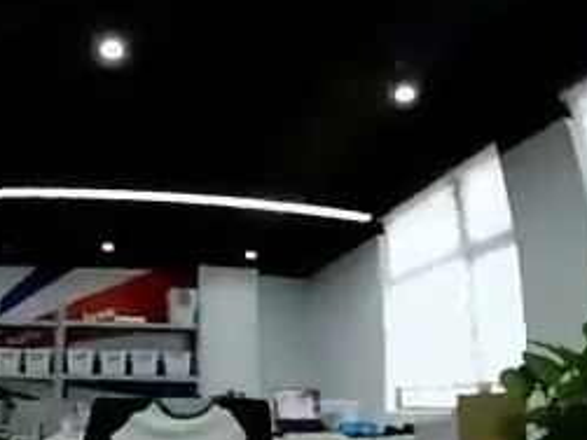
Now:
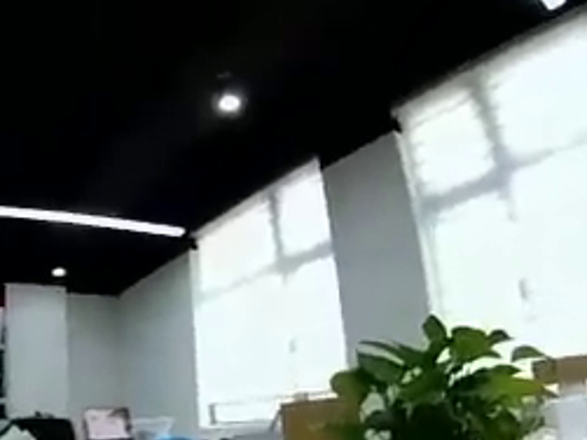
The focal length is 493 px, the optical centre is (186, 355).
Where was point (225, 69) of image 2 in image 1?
[398, 58]
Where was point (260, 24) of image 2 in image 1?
[424, 11]
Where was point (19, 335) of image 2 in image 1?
[212, 316]
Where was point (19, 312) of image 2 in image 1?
[212, 293]
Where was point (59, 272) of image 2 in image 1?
[251, 255]
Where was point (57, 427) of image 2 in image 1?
[254, 406]
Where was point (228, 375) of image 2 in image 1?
[414, 360]
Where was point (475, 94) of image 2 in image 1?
out of view
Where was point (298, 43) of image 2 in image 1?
[463, 28]
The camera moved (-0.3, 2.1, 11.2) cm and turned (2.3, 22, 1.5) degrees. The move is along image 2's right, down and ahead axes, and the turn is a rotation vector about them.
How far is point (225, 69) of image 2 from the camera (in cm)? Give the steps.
Same point in image 1: (398, 58)
Lens distortion: too large to triangulate
Depth ≈ 254.2 cm
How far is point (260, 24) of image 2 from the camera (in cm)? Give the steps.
Same point in image 1: (424, 11)
Lens distortion: too large to triangulate
Depth ≈ 217.1 cm
